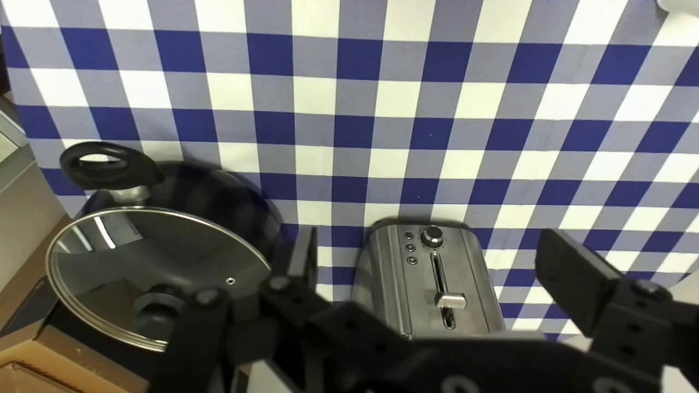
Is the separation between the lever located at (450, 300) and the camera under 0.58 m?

Yes.

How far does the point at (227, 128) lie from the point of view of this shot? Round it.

0.45 m.

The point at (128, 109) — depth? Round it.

0.44 m.

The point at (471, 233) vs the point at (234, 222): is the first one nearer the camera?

No.

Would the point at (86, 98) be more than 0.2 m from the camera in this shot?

Yes.

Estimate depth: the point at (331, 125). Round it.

0.45 m.

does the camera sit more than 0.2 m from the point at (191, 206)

Yes.

